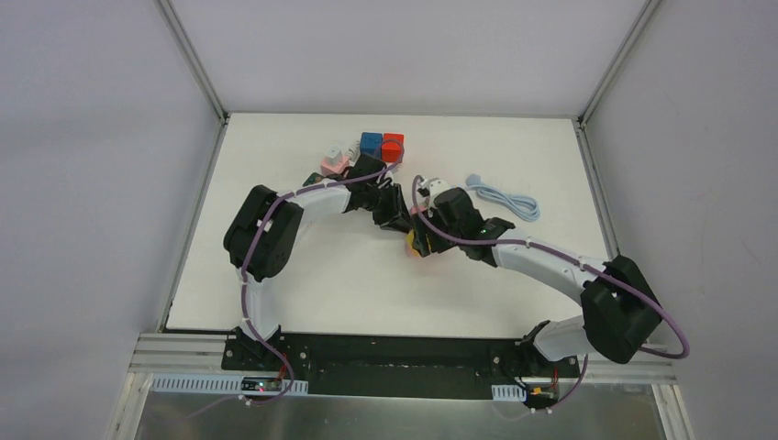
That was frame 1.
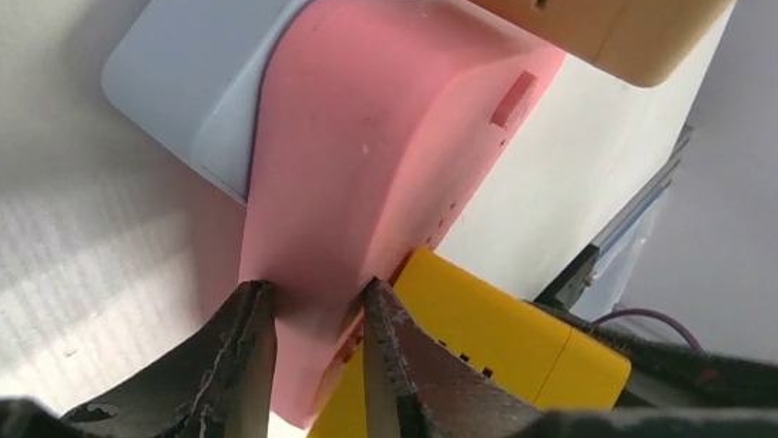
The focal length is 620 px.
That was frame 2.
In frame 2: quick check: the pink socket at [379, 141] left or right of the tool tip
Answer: Right
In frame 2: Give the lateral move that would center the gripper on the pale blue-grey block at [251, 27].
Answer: Left 0.01m
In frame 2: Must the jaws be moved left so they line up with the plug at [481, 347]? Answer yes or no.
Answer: No
